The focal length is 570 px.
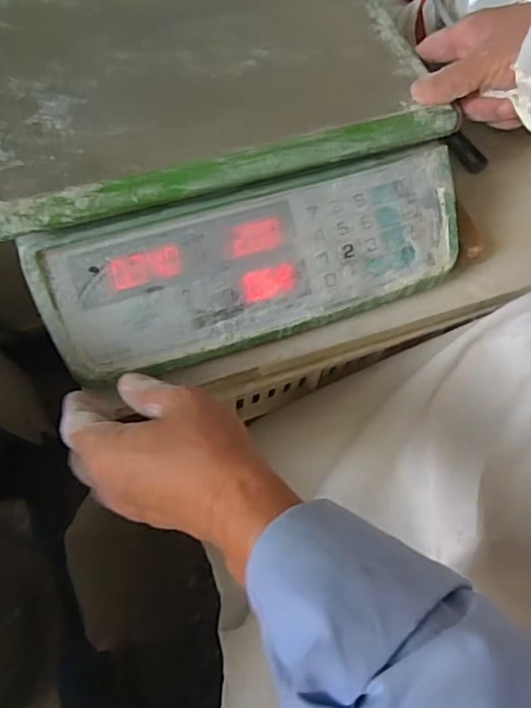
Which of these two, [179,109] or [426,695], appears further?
[179,109]

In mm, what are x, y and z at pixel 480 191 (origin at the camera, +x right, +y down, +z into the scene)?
(200, -153, 521)

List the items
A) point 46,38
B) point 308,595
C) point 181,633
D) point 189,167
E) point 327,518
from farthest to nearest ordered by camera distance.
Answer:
point 181,633, point 46,38, point 189,167, point 327,518, point 308,595

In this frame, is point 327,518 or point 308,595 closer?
point 308,595

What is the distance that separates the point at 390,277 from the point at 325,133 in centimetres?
11.8

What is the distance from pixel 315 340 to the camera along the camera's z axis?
442 mm

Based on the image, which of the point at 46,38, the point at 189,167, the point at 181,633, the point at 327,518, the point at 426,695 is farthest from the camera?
the point at 181,633

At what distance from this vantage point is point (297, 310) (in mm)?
415

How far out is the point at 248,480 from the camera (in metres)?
0.258

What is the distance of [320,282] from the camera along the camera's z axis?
416mm

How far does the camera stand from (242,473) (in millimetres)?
260

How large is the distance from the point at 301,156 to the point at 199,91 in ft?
0.303

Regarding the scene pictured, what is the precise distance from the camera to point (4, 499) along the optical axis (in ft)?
2.077

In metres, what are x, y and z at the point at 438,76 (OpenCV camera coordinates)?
(0.123, -0.198, 0.391)

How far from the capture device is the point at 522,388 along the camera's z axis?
1.280ft

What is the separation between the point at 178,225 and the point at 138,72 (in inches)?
4.72

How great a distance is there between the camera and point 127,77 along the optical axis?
15.52 inches

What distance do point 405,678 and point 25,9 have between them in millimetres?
500

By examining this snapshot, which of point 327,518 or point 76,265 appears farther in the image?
point 76,265

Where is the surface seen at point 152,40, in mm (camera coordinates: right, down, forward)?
(-86, -237, 414)

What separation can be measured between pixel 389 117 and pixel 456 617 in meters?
0.317

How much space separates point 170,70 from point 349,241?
7.10 inches

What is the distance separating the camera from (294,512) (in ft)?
0.795
